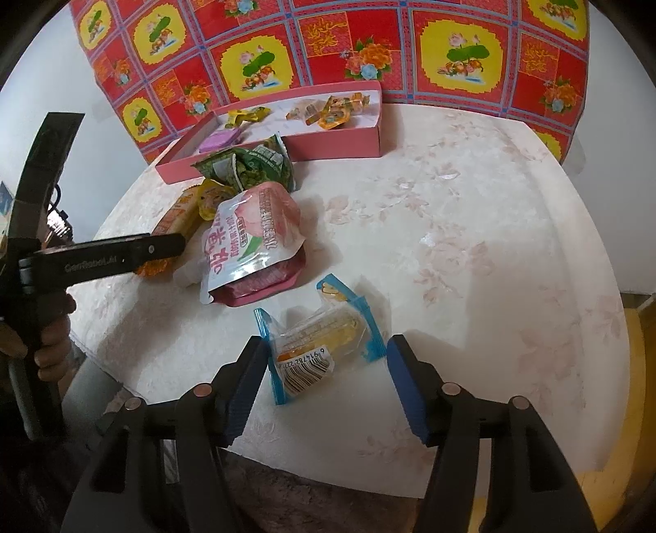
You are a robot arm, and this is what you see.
Input: Tell me which of the blue-edged cake packet located at (x=320, y=348) and the point at (x=282, y=227) is more distant from the lens.
Output: the point at (x=282, y=227)
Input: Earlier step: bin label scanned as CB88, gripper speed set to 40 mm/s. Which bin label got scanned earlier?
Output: CB88
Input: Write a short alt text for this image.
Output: A black gripper reaches over a pale round table holding wrapped snacks and an open pink box.
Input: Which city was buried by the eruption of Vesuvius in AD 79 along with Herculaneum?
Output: Pompeii was buried along with Herculaneum.
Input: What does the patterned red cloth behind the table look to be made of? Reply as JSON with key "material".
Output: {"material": "fabric"}
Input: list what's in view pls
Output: A round table with several wrapped snacks, an open pink box with small wrapped items, a patterned red cloth, a hand on a black handheld device, and black gripper jaws.
Input: Depth reading at the point at (x=162, y=211) (centimeters)? Roughly is fine. Don't use digits.
Output: twenty-four centimetres
Input: Depth comparison between the point at (x=367, y=286) and the point at (x=374, y=337): which is farther?
Output: the point at (x=367, y=286)
